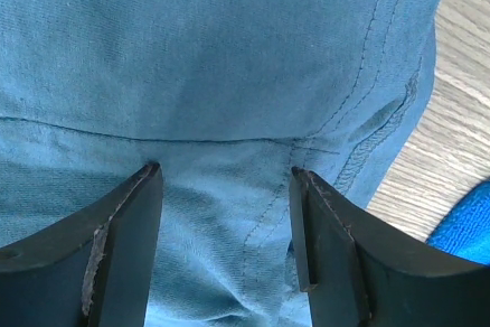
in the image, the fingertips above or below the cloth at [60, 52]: below
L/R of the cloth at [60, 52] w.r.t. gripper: left
